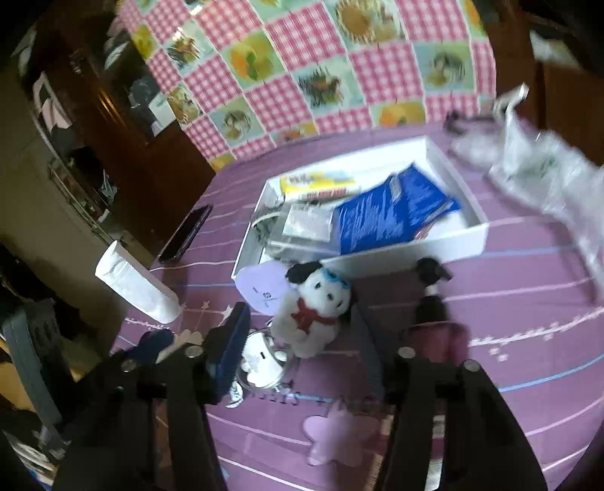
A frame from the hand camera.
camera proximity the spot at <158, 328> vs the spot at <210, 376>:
the spot at <210, 376>
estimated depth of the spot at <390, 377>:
6.6 cm
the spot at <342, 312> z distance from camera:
19.0 cm
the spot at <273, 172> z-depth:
48.1 cm
